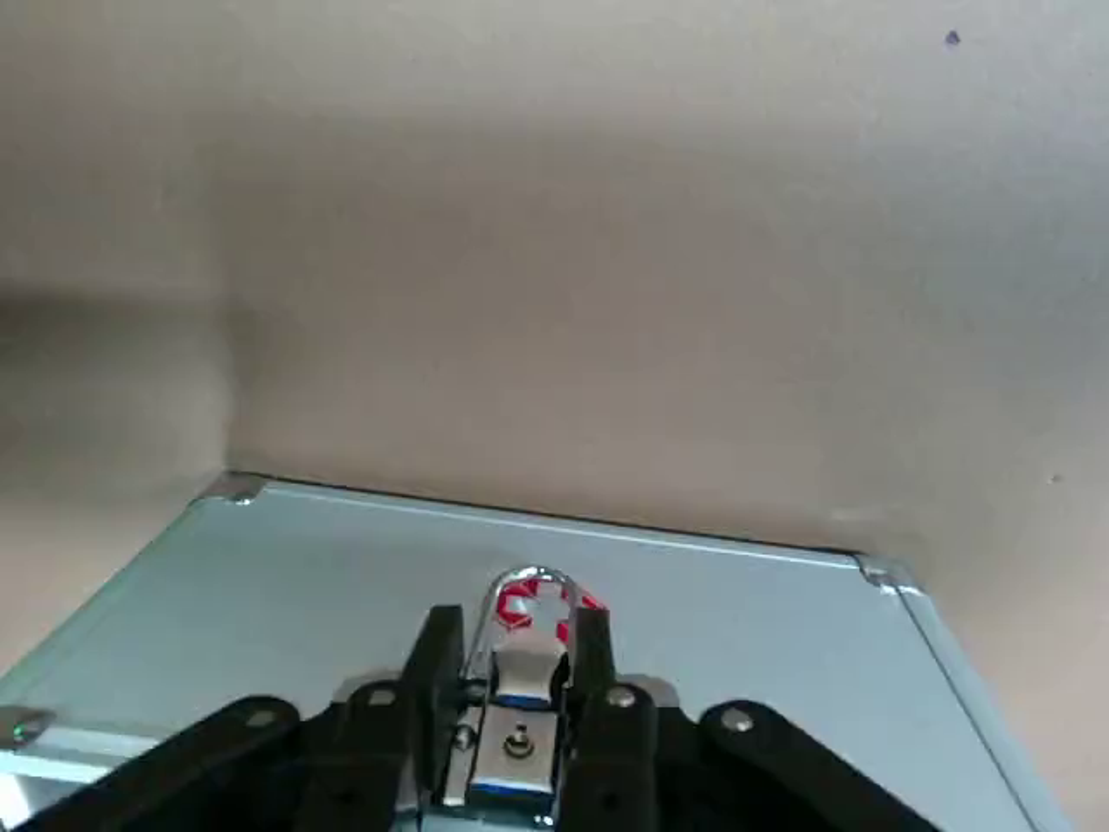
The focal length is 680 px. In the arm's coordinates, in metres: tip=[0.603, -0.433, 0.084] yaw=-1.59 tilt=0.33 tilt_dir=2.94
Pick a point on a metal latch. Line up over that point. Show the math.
Metal latch: pixel (524, 718)
Going straight down, the gripper lands at: (522, 643)
Offset right in the image ≈ 0.002 m
Offset up in the image ≈ -0.002 m
Image right, in the arm's axes = (cos(yaw), sin(yaw)) = (cos(-1.59), sin(-1.59)) = (-0.019, -1.000)
Image up, in the arm's axes = (-sin(yaw), cos(yaw)) = (1.000, -0.019)
Move = offset right × image right + offset up × image up = 0.002 × (-0.019, -1.000) + (-0.002) × (1.000, -0.019) = (-0.002, -0.002) m
Target = tip + move = (0.603, -0.433) + (-0.002, -0.002) = (0.601, -0.435) m
Length of the move = √((-0.002)² + (-0.002)²) = 0.003 m
Lined up before moving (within 0.02 m)? 0.003 < 0.02, so yes
